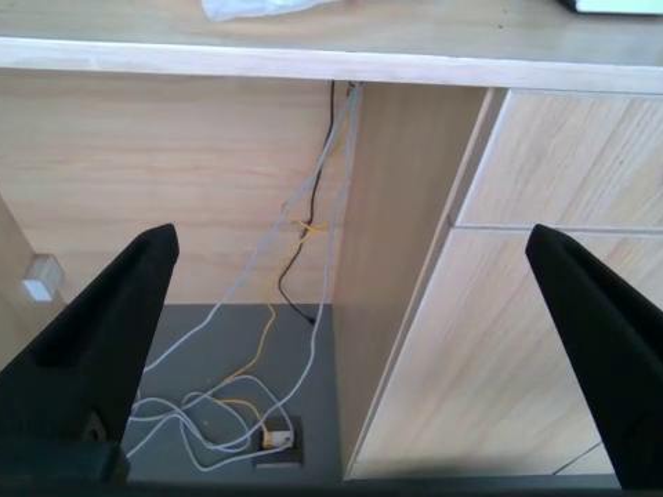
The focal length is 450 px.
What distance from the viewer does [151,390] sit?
1.081 metres

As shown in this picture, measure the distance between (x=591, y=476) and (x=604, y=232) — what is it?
77.8 centimetres

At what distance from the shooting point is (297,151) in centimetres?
88.4

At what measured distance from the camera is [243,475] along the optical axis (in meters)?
0.981

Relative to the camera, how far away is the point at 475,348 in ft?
1.813

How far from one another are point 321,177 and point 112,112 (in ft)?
1.323

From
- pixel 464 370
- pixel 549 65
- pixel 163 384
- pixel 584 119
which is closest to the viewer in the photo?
pixel 549 65

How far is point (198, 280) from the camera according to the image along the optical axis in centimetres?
116.5

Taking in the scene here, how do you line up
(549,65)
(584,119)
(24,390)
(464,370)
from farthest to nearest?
(464,370), (584,119), (549,65), (24,390)

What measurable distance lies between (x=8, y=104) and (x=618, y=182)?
92.8 cm

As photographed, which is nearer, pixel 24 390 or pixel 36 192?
pixel 24 390

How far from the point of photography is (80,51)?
0.876 ft

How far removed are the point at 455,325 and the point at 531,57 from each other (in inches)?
11.95

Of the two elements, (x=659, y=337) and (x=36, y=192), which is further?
(x=36, y=192)

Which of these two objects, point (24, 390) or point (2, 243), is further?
point (2, 243)

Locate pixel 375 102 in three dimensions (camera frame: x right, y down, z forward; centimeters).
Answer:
(6.2, -21.1, 66.7)

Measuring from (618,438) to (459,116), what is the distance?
302mm

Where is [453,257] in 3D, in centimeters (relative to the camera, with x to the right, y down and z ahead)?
(11.3, 0.9, 42.6)

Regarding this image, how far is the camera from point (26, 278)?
40.44 inches

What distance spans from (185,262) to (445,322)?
789 mm

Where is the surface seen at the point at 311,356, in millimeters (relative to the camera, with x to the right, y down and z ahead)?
(-53, 279, 1150)

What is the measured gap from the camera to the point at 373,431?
71.5 cm

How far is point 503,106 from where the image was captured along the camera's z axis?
0.311 metres
